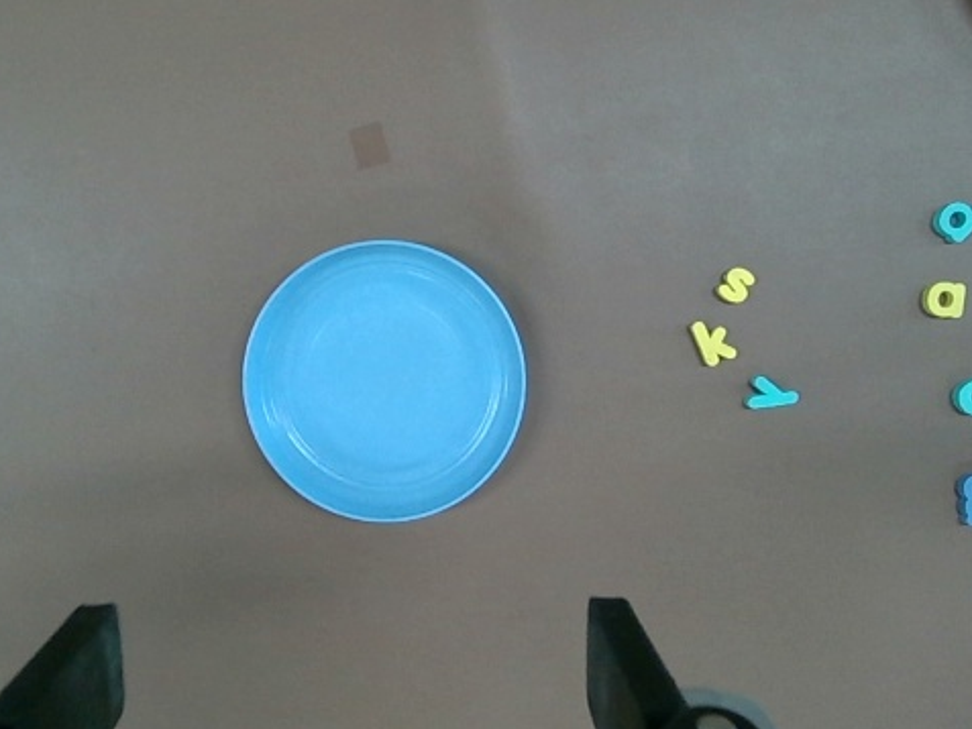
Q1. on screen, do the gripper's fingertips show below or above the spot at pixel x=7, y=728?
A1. Above.

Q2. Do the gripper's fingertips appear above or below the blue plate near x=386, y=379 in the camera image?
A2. Below.

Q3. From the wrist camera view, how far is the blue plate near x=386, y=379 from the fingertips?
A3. ~40.4 centimeters.

